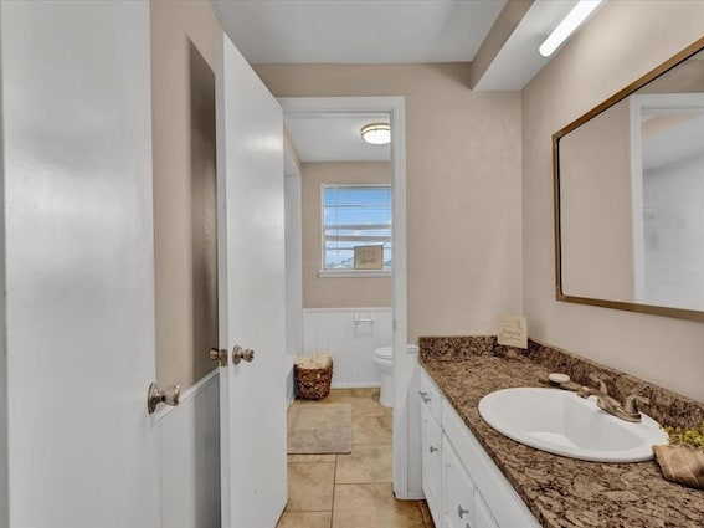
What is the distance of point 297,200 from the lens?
12.2ft

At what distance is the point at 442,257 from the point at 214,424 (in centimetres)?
136

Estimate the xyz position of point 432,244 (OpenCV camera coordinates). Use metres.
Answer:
(0.44, -0.11, 1.99)

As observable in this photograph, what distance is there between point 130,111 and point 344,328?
10.4 feet

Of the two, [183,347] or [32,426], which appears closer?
[32,426]

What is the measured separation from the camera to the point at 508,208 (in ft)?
6.57

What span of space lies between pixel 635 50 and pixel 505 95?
2.63 feet

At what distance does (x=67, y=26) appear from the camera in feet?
1.86

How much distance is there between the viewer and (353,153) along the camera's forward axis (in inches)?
141

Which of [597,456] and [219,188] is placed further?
[219,188]

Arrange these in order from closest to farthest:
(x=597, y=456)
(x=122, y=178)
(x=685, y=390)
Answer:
(x=122, y=178) < (x=597, y=456) < (x=685, y=390)

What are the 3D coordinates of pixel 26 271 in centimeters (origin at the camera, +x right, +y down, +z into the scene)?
(-43, 1, 48)

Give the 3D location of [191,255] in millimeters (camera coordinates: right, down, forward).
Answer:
(-587, -32, 1344)

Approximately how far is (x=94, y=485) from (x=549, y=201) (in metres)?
1.90

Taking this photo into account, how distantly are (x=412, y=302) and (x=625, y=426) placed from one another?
1073mm

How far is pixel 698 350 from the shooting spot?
3.33ft

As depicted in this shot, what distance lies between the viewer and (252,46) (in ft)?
5.99

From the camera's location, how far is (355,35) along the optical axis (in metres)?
1.74

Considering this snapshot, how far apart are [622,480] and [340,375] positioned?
10.1ft

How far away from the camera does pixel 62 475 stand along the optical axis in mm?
534

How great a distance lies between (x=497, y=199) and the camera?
2.00 metres

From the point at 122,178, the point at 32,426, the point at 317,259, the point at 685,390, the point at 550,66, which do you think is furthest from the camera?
the point at 317,259

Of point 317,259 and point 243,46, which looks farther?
point 317,259
